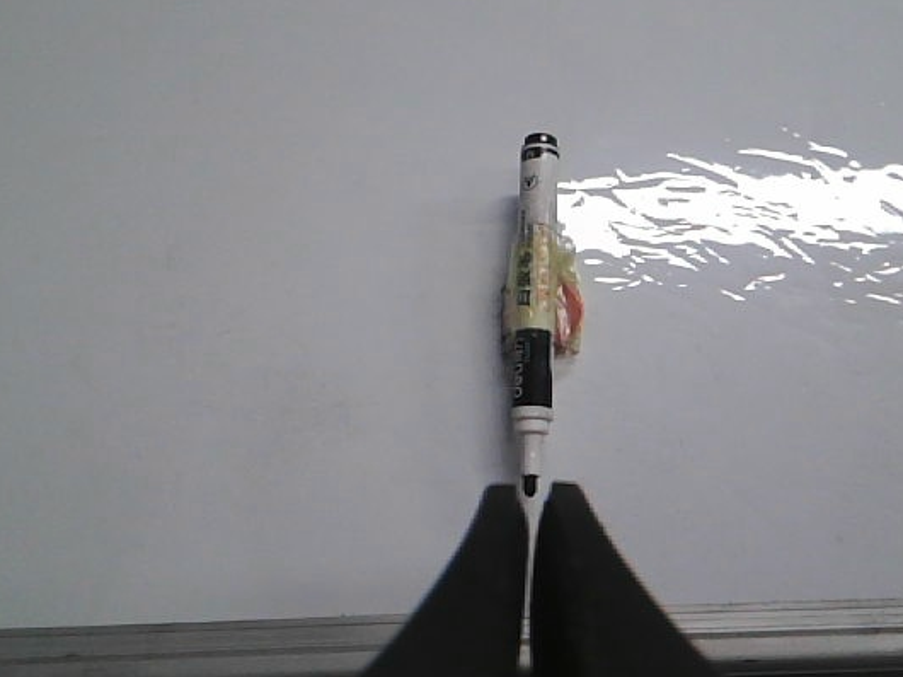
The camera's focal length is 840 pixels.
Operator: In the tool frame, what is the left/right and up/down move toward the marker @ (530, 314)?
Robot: Move the gripper 0.003 m right and 0.036 m down.
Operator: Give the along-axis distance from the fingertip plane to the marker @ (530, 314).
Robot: Looks like 0.181 m.
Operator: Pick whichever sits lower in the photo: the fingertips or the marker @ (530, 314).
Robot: The fingertips are lower in the photo.
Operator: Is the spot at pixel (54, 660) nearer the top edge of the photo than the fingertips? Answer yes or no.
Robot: No.
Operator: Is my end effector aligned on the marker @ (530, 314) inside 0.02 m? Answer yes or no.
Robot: No
